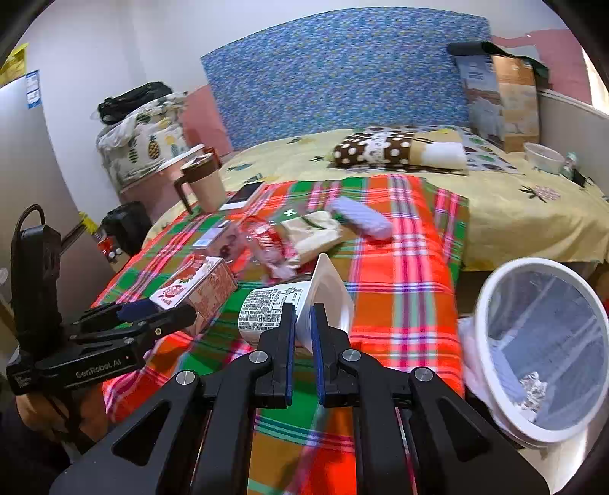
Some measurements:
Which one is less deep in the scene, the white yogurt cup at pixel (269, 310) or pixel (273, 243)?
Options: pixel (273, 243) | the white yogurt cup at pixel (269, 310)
the white yogurt cup at pixel (269, 310)
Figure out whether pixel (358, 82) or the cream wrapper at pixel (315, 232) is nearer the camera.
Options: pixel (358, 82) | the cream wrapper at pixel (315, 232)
the cream wrapper at pixel (315, 232)
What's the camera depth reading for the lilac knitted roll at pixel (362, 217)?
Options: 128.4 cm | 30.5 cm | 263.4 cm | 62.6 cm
30.5 cm
